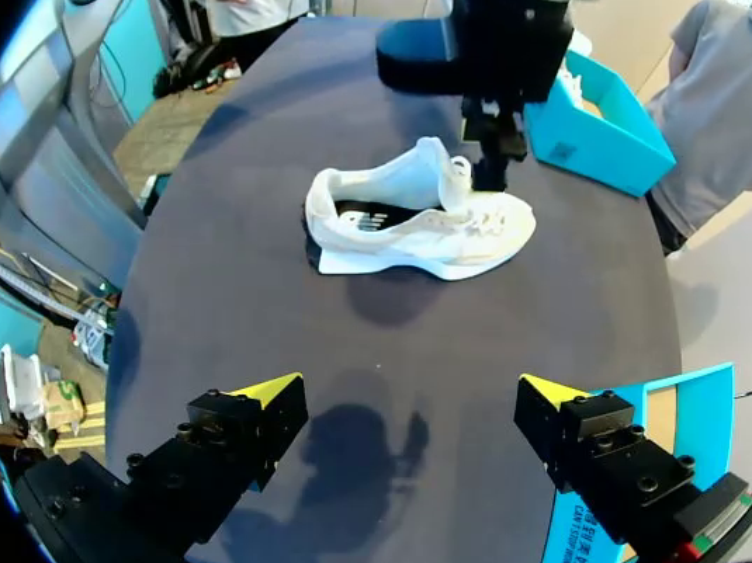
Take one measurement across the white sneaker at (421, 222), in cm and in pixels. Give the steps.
Physical size ≈ 14.3 cm
Edge pixels: (404, 154), (434, 274)
Size in the image = √((434 − 404)² + (274 − 154)²) = 124 px
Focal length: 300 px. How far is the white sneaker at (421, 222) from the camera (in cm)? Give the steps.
Depth = focal length × physical size ÷ size in the image = 300 × 14.3 ÷ 124 = 34.6 cm
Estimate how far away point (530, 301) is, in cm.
37.7
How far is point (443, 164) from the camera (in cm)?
27.7
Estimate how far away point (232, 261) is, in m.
0.333
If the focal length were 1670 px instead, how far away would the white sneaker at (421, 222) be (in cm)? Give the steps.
Depth = focal length × physical size ÷ size in the image = 1670 × 14.3 ÷ 124 = 192.6 cm
